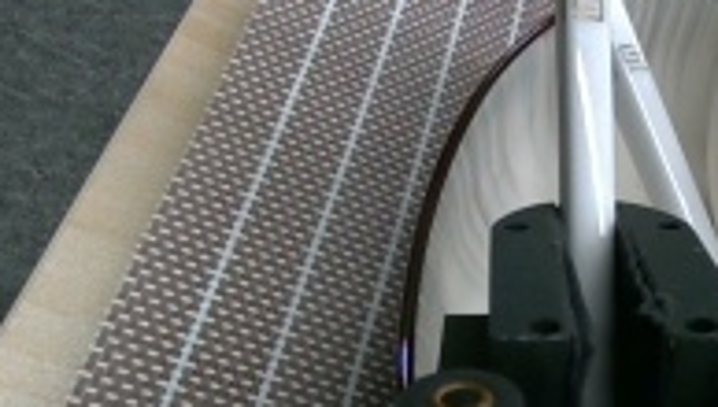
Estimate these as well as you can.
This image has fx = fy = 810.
[request] How far off is the point at (201, 297) from the point at (649, 16) in m? Digits only.
[reply] 0.098
[request] If I'm looking through this camera, how far away is the point at (112, 49) in m? Digits only.
[reply] 0.892
[request] Has the point at (16, 379) got more than 0.07 meters of space between it and the camera? (yes/no)
[reply] Yes
[request] How far off is the point at (49, 253) from whoever took this picture in m? Digits only.
[reply] 0.150
[request] closer to camera: the point at (649, 16) or the point at (164, 331)?
[reply] point at (164, 331)
